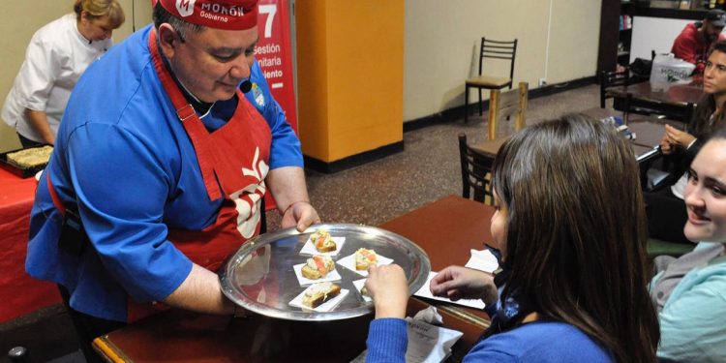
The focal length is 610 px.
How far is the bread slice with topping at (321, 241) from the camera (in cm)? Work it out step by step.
Edges: (317, 230), (331, 251)
True span ~ 6.8 cm
Span in the image = sqrt((331 - 317)**2 + (251 - 230)**2) = 25 px
Distance = focal length * true span / span in the image = 610 * 6.8 / 25 = 165.9 cm
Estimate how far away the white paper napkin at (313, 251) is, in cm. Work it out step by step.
Edges: (302, 246), (342, 246)
True span ~ 10.6 cm
Span in the image = 342 - 302 = 40 px
Distance = focal length * true span / span in the image = 610 * 10.6 / 40 = 161.7 cm
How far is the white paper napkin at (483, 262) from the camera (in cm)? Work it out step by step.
Edges: (464, 265), (499, 265)
True span ~ 9.5 cm
Span in the image = 499 - 464 = 35 px
Distance = focal length * true span / span in the image = 610 * 9.5 / 35 = 165.6 cm
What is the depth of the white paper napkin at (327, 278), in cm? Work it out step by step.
Edges: (295, 276), (336, 269)
True span ~ 10.0 cm
Span in the image = sqrt((336 - 295)**2 + (276 - 269)**2) = 42 px
Distance = focal length * true span / span in the image = 610 * 10.0 / 42 = 145.2 cm
